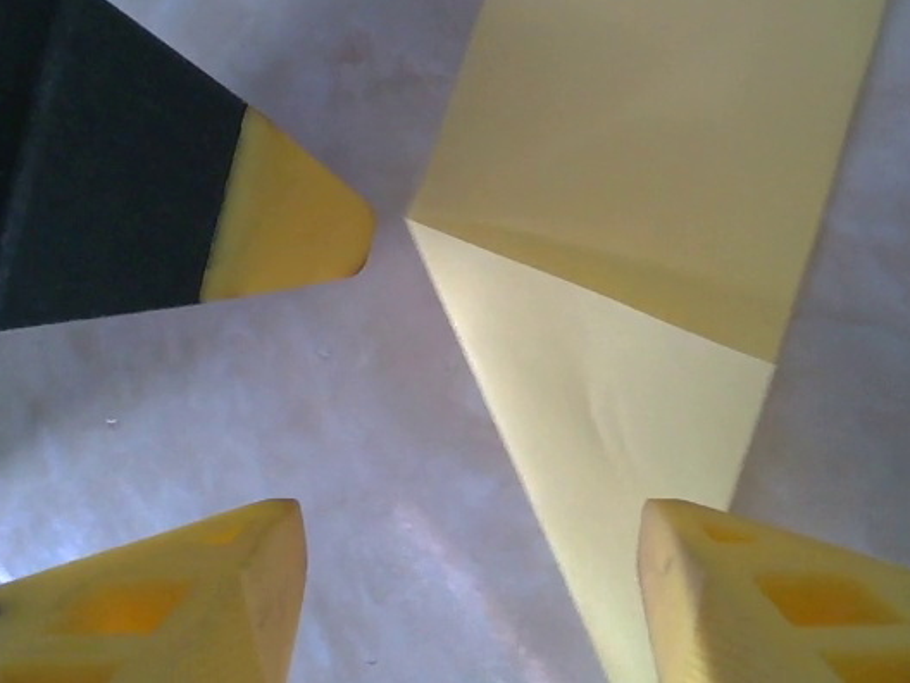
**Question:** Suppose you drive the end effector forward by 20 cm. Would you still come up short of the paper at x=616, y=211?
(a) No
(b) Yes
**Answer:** (a)

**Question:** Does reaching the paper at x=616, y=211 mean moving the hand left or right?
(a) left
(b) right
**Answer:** (b)

